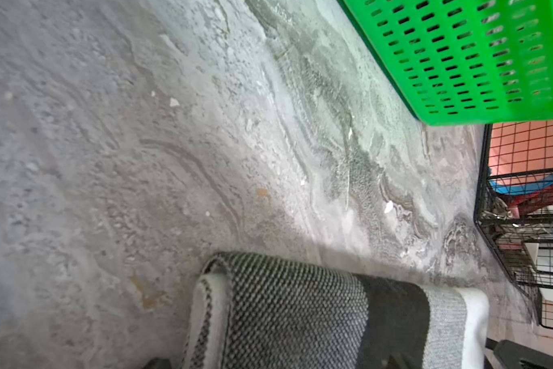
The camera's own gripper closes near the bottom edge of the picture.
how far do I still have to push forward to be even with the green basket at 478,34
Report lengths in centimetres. Roughly 10.4 cm.
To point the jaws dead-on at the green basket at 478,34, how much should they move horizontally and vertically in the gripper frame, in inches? 4.1 in to the right, 4.0 in up.
